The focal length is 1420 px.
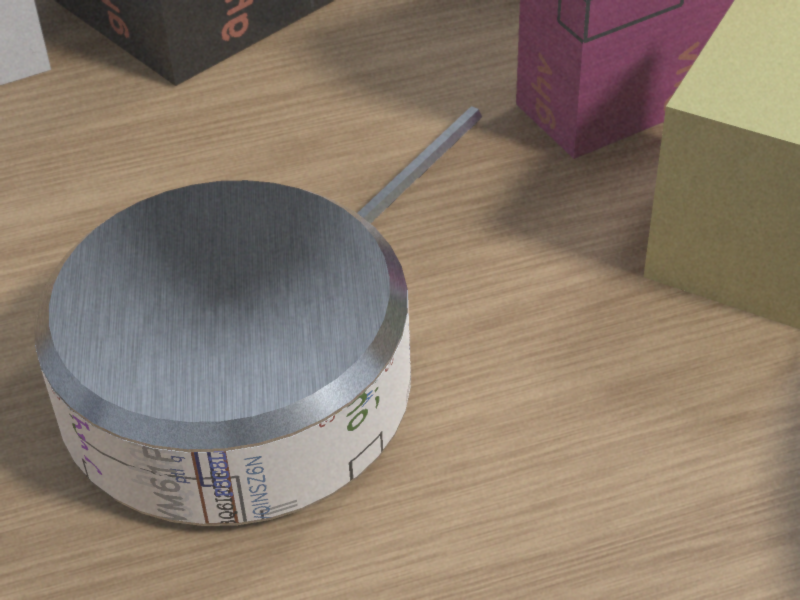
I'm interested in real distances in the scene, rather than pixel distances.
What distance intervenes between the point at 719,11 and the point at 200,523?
20.3 centimetres

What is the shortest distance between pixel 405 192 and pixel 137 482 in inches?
5.00

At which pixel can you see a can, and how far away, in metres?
[226, 351], 0.309 metres

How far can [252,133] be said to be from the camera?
418 millimetres

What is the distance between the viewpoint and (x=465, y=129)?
412mm

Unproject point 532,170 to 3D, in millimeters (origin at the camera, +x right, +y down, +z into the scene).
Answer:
(37, -37, 403)

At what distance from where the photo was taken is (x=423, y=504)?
32.2cm

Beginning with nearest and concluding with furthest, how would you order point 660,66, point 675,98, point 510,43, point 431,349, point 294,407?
point 294,407
point 675,98
point 431,349
point 660,66
point 510,43

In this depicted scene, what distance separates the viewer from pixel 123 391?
30.2 centimetres

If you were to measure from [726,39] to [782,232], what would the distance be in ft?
0.165

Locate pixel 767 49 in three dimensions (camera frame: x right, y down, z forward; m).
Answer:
(0.089, -0.061, 0.346)

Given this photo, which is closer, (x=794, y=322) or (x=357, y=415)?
(x=357, y=415)

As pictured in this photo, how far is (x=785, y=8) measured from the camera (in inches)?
14.10

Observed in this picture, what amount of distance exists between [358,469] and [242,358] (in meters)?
0.038

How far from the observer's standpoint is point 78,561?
31.4 cm

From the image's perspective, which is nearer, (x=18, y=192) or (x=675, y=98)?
(x=675, y=98)

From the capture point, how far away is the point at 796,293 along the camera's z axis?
0.350 metres

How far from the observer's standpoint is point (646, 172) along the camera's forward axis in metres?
0.401
